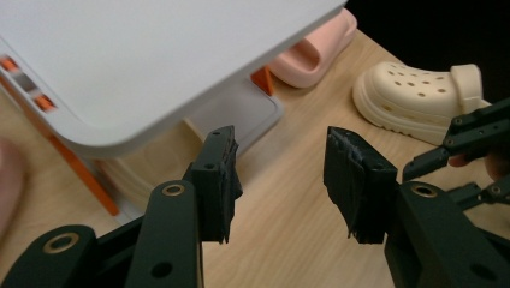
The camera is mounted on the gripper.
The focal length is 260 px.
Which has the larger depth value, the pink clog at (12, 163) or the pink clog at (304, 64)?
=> The pink clog at (304, 64).
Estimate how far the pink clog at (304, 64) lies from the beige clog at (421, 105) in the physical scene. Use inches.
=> 6.8 inches.
